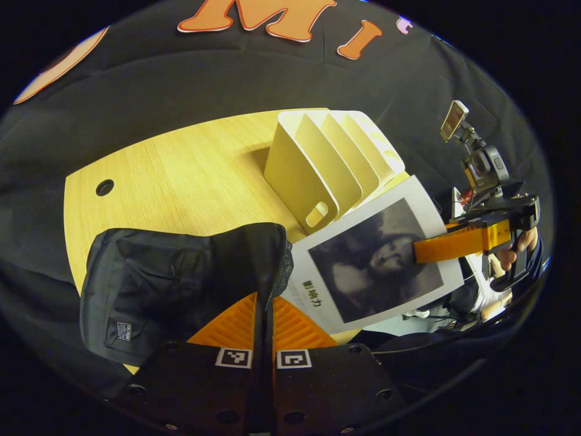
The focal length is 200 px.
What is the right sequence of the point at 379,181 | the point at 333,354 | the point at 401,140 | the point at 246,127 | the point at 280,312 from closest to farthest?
the point at 333,354, the point at 280,312, the point at 379,181, the point at 246,127, the point at 401,140

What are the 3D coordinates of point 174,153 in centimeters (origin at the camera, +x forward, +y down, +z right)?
(44.7, -21.2, -31.8)

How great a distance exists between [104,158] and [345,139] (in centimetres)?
70.8

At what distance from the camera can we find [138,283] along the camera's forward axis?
0.768ft

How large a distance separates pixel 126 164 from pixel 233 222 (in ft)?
1.26

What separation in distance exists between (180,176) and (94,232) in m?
0.28

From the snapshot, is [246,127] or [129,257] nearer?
[129,257]

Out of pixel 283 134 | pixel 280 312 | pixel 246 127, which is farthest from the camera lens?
pixel 246 127

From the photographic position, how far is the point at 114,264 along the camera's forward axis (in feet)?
0.73

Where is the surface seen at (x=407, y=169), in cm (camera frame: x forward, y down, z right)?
(115.0, -38.2, 83.9)

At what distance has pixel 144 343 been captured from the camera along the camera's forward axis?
17.9cm

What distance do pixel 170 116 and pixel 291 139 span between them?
0.40m

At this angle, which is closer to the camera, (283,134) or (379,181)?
(283,134)

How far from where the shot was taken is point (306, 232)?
0.45m

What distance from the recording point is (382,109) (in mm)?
964

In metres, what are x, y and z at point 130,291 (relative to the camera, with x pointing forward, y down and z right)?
(0.219, 0.142, -0.261)

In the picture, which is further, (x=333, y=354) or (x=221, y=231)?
(x=221, y=231)

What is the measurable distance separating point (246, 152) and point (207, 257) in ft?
1.19

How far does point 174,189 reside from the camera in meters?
0.40

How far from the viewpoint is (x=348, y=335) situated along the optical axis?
35.0cm

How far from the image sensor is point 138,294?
0.22 m

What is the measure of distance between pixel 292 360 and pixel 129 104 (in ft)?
1.97

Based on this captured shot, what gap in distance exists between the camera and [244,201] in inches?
17.15
